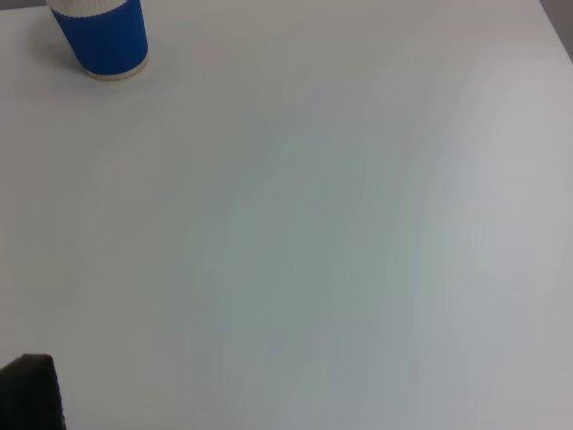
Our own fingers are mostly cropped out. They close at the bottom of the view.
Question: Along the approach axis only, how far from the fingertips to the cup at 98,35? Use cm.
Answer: 39.8 cm or so.

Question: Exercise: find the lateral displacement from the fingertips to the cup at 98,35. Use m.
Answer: 0.158 m left, roughly.

